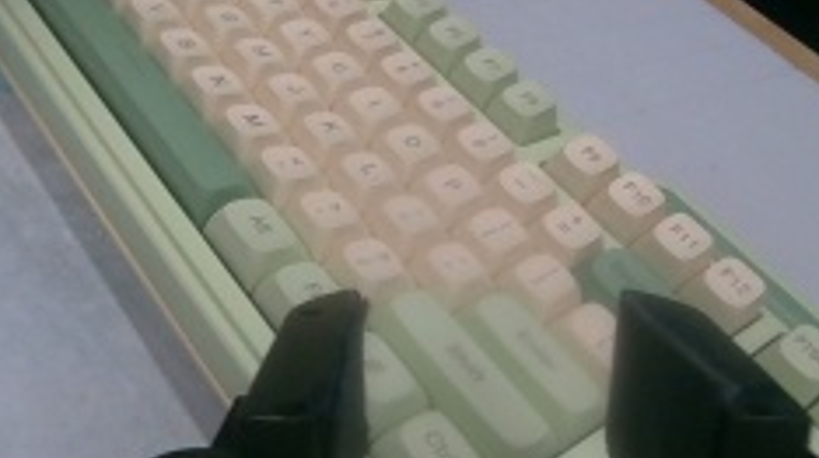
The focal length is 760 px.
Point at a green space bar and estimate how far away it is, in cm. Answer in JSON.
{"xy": [201, 173], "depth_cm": 18.8}
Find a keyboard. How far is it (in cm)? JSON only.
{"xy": [309, 138], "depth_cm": 20.8}
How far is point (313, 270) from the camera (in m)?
0.177
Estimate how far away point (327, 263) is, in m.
0.185
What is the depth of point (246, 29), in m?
0.232
